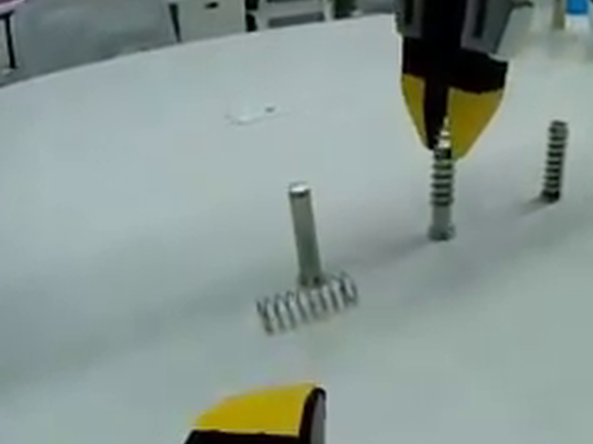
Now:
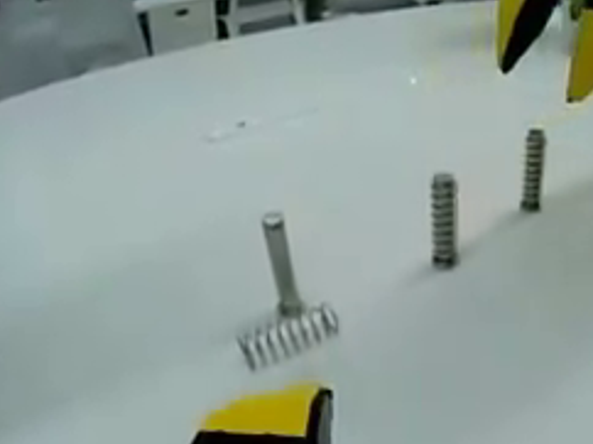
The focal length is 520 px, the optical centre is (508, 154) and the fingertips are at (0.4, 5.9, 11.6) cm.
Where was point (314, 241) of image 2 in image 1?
[336, 218]
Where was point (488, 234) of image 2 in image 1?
[507, 220]
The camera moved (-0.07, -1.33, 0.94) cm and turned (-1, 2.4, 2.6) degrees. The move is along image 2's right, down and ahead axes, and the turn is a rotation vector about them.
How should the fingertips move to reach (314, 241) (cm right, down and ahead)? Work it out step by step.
Same point in image 1: (336, 218)
Lens distortion: noticeable, but triangulation still works here
With the camera's turn undone = (336, 218) rotated by (1, -2.4, -2.6) degrees = (315, 218)
Disparity in y = 218 - 241 = -23 px
Pixels from centre = 218 - 154 = 64 px
Depth = (focal length * move down - pixels from centre * move ahead) / disparity = (520 * (-1.33) - 64 * 0.94) / (-23) = (-691.6 - 60.16) / (-23) = -751.76 / (-23) = 32.7 cm
Right of the camera ~ -12.9 cm
Down from the camera ~ 5.8 cm
Offset = (right, down, depth) - fingertips = (-12.9, 5.8, 32.7) - (0.4, 5.9, 11.6) = (-13.3, -0.1, 21.1) cm
Between the fingers? no
